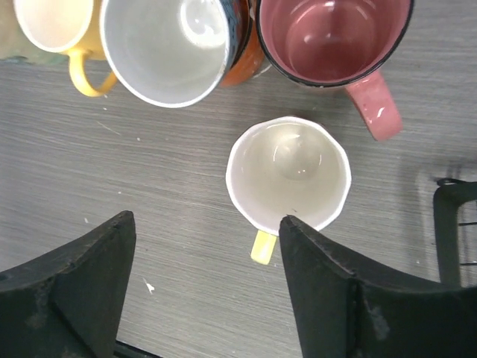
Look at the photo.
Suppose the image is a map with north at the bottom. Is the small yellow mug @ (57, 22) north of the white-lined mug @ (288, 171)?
no
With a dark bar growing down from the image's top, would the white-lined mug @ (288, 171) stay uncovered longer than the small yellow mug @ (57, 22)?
yes
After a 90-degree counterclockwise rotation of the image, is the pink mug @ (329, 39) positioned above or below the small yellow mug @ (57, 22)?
above
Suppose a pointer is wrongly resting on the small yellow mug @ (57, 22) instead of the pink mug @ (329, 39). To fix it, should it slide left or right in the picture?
right
